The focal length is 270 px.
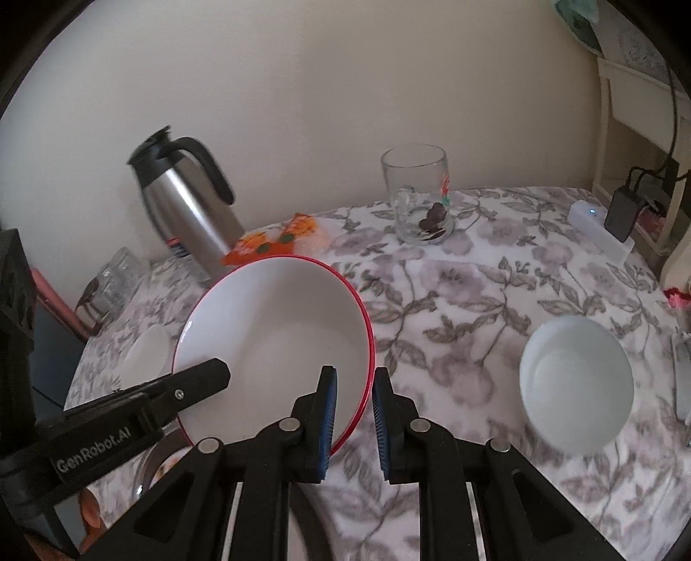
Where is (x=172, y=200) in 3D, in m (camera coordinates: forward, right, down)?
(0.302, -0.258, -0.152)

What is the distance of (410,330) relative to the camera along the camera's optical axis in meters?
0.263

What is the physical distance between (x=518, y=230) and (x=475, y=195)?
108 millimetres

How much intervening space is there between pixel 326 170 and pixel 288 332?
35.8 centimetres

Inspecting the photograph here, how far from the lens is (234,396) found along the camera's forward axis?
5.93 inches

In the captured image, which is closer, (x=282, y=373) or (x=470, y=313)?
(x=282, y=373)

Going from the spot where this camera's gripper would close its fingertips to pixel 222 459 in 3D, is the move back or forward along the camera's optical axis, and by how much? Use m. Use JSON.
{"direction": "back", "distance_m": 0.067}

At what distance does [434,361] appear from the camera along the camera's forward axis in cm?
23.6

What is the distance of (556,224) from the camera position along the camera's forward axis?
29.1cm

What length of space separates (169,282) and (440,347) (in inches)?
21.77

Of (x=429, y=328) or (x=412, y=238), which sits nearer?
(x=429, y=328)

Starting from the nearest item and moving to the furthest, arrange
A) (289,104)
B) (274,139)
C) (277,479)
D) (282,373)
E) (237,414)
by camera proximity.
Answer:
(277,479)
(237,414)
(282,373)
(289,104)
(274,139)

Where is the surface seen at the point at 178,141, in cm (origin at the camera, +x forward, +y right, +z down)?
(25.5, -23.4, -22.2)

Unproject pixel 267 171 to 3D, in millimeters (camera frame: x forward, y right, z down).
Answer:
(425, -150, -243)

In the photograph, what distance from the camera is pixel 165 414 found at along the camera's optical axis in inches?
3.21

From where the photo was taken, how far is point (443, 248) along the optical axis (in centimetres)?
31.8

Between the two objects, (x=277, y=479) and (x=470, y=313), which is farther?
(x=470, y=313)

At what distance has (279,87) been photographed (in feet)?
1.007

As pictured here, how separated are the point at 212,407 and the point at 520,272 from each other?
326mm

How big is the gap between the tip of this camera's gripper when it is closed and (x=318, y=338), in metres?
0.043

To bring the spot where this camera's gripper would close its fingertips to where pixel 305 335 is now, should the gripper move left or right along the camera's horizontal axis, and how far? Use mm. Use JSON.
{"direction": "left", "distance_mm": 30}

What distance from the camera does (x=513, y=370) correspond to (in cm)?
20.5

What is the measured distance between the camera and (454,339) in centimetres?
24.3

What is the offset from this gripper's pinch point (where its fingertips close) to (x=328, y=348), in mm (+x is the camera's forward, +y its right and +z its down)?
(29, -14, -10)

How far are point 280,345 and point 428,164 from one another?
237 millimetres

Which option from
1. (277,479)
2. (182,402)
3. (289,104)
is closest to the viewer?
(277,479)

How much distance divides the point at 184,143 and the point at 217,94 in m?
0.153
